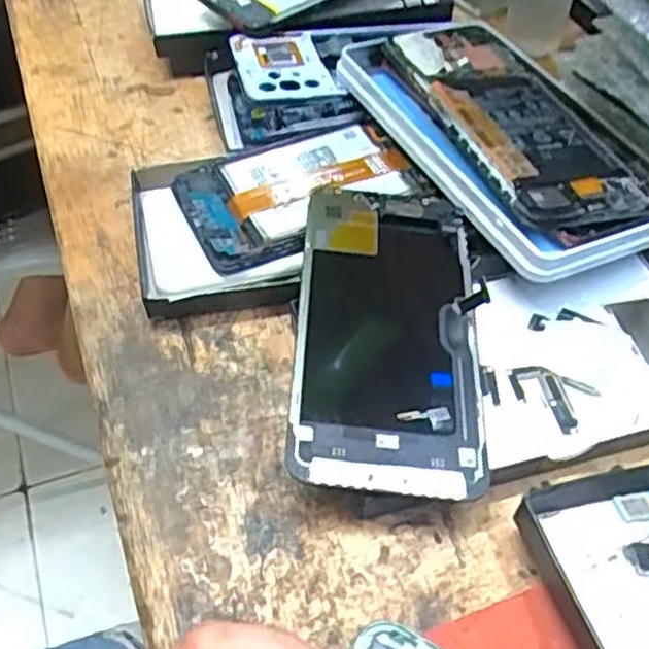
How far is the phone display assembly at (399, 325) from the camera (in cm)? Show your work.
Edges: (395, 199), (393, 493)
True size ≈ 12.2 cm
Apparent size = √((395 − 393)² + (493 − 199)²) = 294 px
Focal length ≈ 770 px
Distance = focal length × true size / apparent size = 770 × 12.2 / 294 = 32.0 cm
